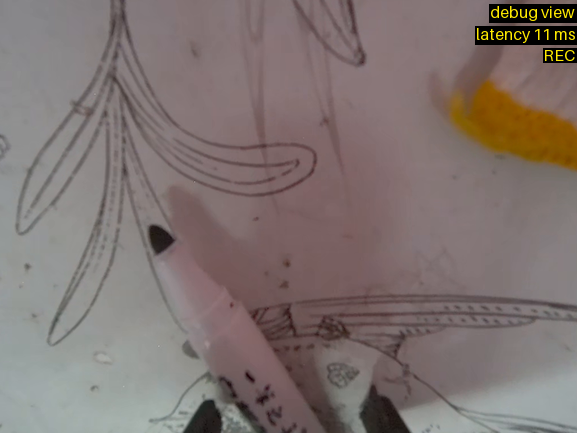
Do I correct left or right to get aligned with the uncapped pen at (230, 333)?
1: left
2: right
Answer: 1
